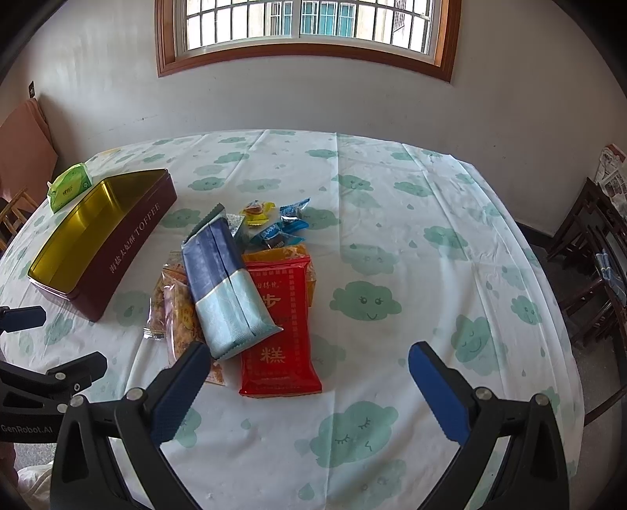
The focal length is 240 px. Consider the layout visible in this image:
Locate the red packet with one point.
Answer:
(282, 334)

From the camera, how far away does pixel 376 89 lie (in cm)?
87.2

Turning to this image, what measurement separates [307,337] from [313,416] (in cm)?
6.1

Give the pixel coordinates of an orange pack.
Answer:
(280, 253)

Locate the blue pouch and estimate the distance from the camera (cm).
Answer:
(225,278), 16.8 cm

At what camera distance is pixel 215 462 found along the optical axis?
0.124 metres

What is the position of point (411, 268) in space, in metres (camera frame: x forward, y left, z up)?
(0.250, -0.114, 0.002)

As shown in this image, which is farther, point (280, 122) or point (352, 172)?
point (280, 122)

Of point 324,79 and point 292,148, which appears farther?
point 324,79

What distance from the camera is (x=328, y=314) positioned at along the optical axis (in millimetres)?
211

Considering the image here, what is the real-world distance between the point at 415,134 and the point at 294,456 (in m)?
1.331

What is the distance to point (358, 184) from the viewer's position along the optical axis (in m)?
0.358

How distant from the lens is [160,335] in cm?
18.0

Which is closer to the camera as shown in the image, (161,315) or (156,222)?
(161,315)

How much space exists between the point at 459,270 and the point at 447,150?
1164 mm

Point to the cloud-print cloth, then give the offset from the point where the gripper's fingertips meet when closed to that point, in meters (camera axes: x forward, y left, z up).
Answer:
[392, 188], offset (0.229, -0.134, 0.170)

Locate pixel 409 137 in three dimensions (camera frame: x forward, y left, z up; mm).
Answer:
(1027, -520, 686)

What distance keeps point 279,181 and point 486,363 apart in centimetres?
36.3

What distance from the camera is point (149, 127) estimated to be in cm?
105.9

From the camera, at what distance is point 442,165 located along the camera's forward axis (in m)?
0.457

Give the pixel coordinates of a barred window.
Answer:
[306, 23]

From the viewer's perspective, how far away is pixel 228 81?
2.925 ft
